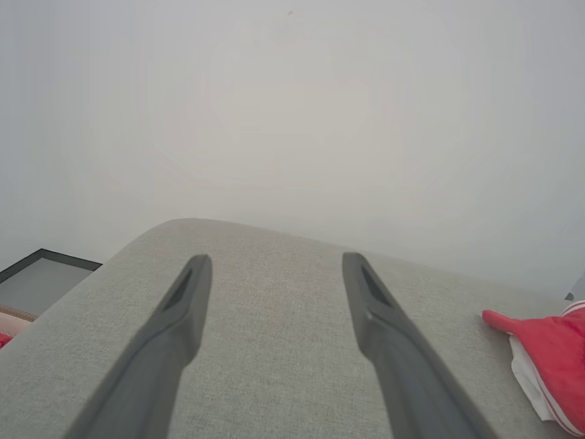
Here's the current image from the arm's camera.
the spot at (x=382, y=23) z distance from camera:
55.2 centimetres
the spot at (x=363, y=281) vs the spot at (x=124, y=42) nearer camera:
the spot at (x=363, y=281)
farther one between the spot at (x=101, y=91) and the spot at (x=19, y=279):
the spot at (x=19, y=279)
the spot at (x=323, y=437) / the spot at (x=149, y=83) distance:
65.4 centimetres
